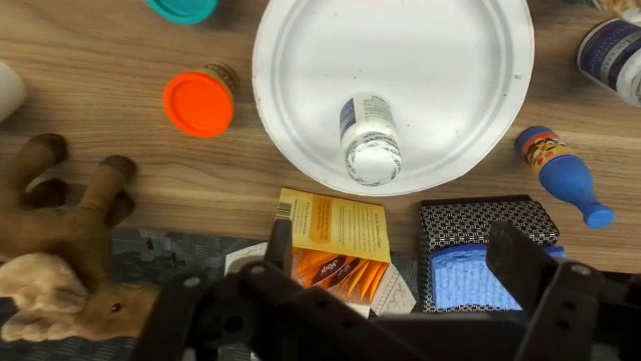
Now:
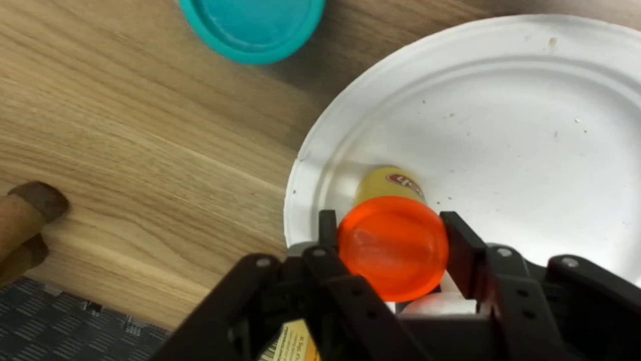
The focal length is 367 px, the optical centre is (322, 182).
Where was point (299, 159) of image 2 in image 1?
[254, 77]
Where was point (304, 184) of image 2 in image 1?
[263, 92]
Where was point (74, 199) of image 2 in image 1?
[137, 160]
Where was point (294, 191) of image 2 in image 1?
[259, 99]
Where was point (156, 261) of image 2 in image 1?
[201, 186]
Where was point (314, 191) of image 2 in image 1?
[272, 95]
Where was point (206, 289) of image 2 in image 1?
[241, 195]
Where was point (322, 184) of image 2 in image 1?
[275, 88]
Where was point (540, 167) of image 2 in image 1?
[405, 27]
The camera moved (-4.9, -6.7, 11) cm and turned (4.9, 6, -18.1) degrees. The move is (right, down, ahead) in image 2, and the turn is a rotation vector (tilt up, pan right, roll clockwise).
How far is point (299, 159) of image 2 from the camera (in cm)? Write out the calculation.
Same point in image 1: (254, 77)
Lens distortion: small
Without the rotation = (254, 77) rotated by (-4.9, -6, 18.1) degrees = (247, 86)
Disparity in y = 86 - 159 = -73 px
Pixels from centre = 86 - 182 = -96 px
Depth = (focal length * move down - pixels from centre * move ahead) / disparity = (367 * (-6.7) - (-96) * 11) / (-73) = (-2458.9 - (-1056)) / (-73) = -1402.9 / (-73) = 19.2 cm
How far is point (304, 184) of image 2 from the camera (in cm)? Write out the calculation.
Same point in image 1: (263, 92)
Lens distortion: small
Without the rotation = (263, 92) rotated by (-4.9, -6, 18.1) degrees = (251, 103)
Disparity in y = 103 - 184 = -81 px
Pixels from centre = 103 - 182 = -79 px
Depth = (focal length * move down - pixels from centre * move ahead) / disparity = (367 * (-6.7) - (-79) * 11) / (-81) = (-2458.9 - (-869)) / (-81) = -1589.9 / (-81) = 19.6 cm
